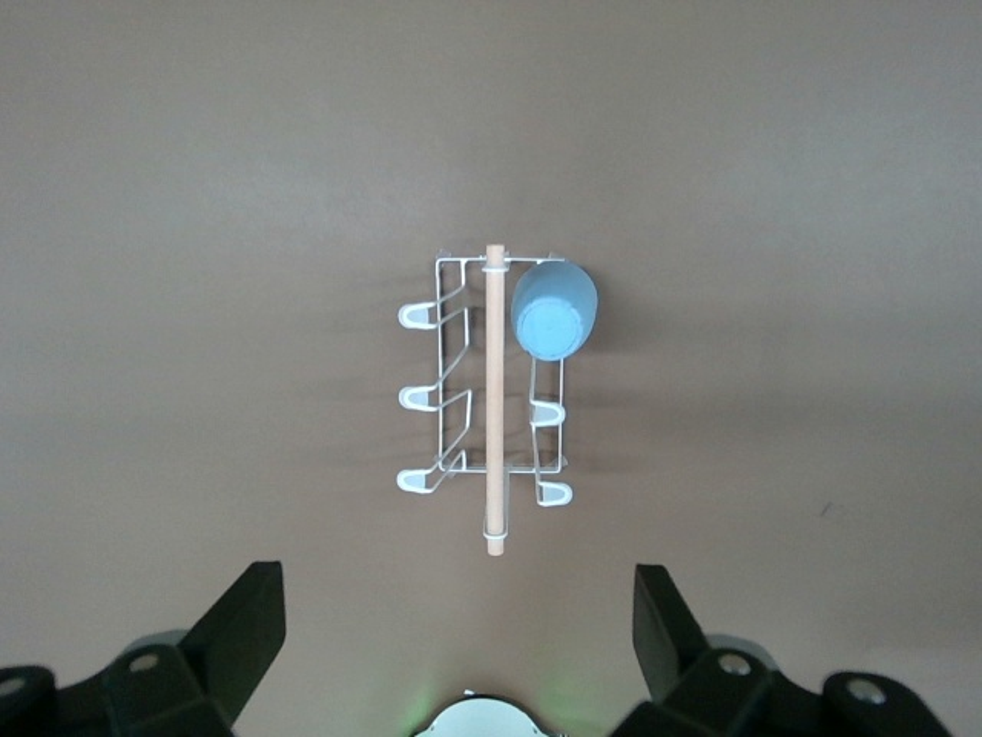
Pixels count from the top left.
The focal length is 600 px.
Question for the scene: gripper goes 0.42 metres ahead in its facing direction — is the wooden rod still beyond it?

no

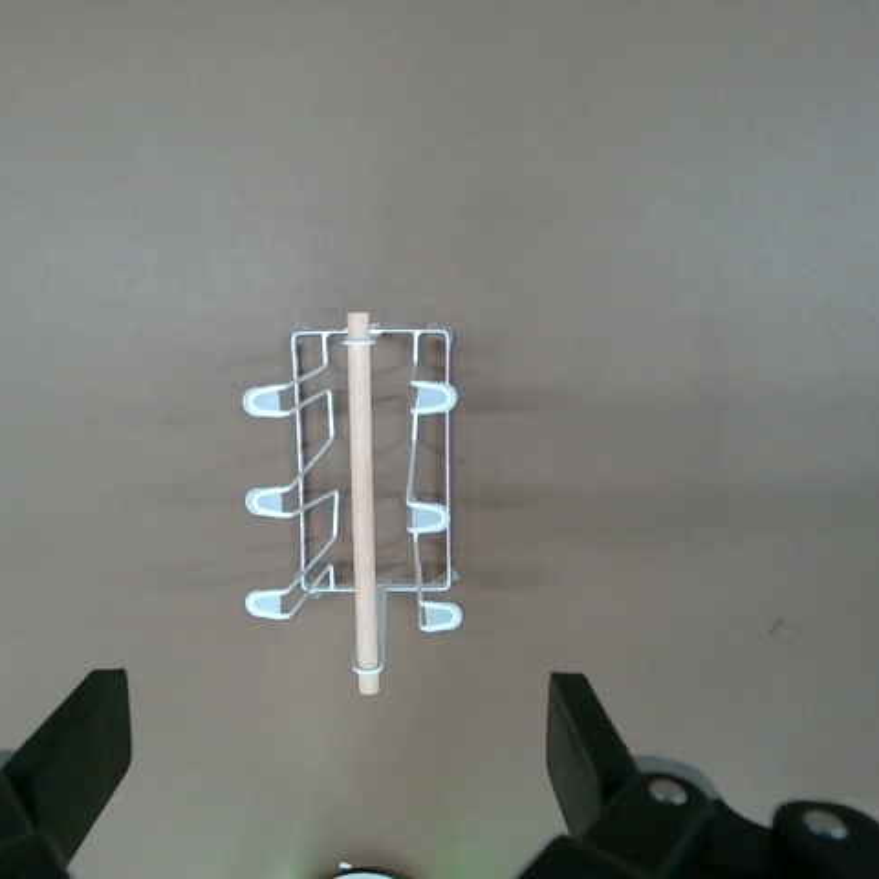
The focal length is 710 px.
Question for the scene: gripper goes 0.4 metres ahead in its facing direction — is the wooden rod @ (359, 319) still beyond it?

no

